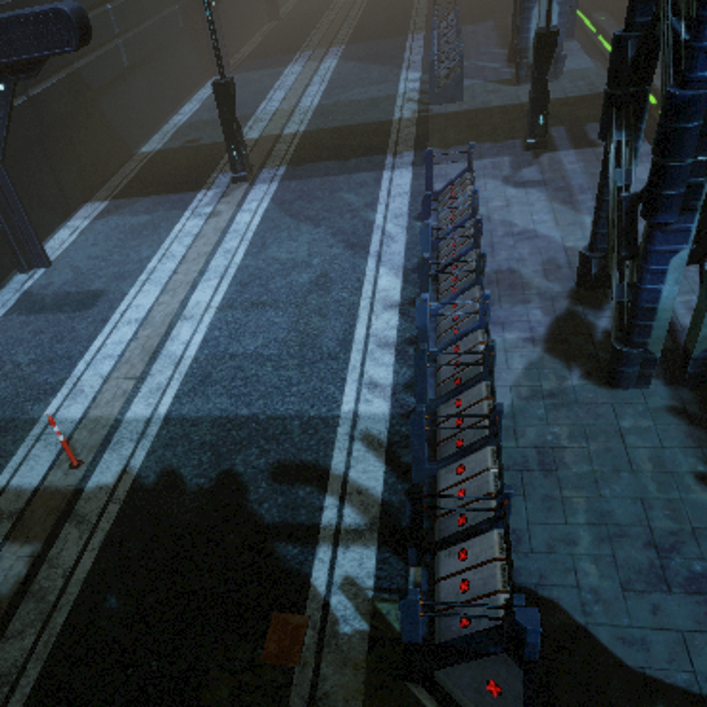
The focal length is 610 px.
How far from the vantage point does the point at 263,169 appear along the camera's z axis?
715 inches

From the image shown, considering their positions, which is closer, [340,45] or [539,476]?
[539,476]

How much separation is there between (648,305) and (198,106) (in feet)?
71.2

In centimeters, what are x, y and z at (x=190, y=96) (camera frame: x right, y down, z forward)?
(-695, -1053, 2669)

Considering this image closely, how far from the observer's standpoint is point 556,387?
8966 millimetres

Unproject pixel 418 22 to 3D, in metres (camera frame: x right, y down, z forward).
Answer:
(2.81, -15.28, 31.78)

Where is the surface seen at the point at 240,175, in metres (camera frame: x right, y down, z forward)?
(-3.16, -4.72, 17.20)

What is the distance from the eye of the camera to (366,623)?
615 centimetres

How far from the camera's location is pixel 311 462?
26.9 feet

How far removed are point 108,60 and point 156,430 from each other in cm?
1524

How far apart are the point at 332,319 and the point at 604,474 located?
5325 mm

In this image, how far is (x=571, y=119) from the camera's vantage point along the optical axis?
1783 centimetres

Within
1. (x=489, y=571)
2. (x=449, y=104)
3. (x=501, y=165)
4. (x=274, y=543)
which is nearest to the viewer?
(x=489, y=571)

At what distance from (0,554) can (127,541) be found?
1.73 m

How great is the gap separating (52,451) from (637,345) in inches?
331

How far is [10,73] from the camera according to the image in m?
12.1

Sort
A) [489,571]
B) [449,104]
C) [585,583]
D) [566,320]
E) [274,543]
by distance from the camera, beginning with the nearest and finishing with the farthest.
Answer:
[489,571] < [585,583] < [274,543] < [566,320] < [449,104]

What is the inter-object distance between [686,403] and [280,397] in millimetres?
5516

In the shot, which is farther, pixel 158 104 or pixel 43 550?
pixel 158 104

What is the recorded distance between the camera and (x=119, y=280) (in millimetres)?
13463

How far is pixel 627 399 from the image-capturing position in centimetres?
863

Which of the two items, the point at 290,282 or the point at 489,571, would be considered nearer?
the point at 489,571

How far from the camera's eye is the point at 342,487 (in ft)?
25.5
